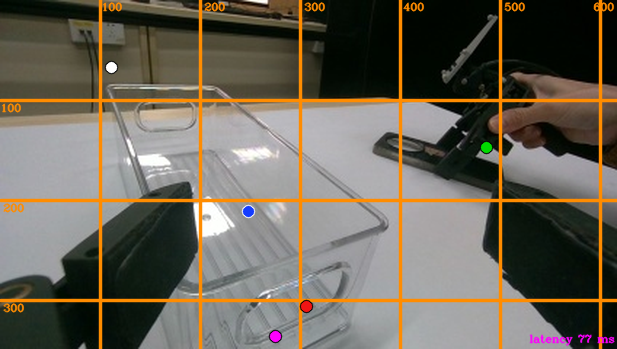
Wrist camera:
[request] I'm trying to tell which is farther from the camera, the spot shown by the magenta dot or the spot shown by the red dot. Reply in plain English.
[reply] The spot shown by the red dot is deeper.
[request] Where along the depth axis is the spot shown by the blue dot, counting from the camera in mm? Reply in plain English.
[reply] It's 268 millimeters away.
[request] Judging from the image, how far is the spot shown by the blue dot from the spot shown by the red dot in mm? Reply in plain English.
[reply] Somewhere around 104 millimeters.
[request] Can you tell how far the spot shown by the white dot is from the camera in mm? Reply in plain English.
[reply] It's roughly 1281 millimeters from the lens.
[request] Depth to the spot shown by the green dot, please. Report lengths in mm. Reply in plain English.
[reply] 343 millimeters from the camera.
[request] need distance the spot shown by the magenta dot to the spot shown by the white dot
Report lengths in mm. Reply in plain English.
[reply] Roughly 1472 millimeters in a straight line.
